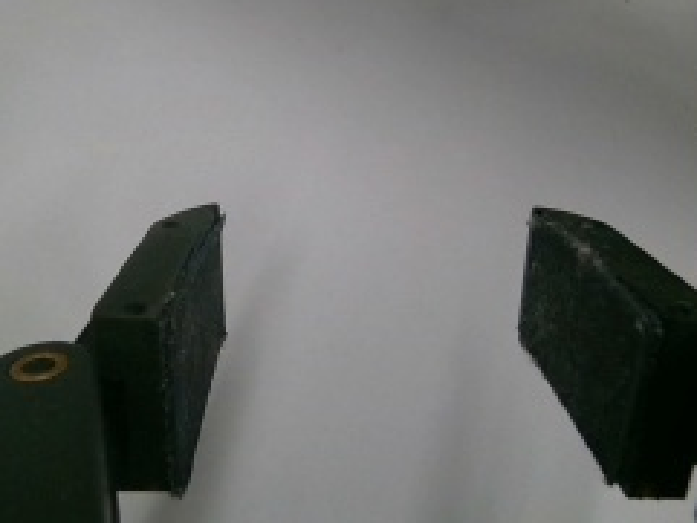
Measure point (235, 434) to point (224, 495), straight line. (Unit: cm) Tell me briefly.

It comes to 1.3 centimetres.

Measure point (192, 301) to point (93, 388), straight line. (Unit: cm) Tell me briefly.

It comes to 2.3 centimetres.

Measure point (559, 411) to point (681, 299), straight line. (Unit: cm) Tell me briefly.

It comes to 10.9 centimetres.

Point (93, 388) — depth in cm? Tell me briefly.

That's 6.5 centimetres.

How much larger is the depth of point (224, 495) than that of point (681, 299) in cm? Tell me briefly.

6.3 centimetres behind.

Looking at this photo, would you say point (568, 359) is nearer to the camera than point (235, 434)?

yes

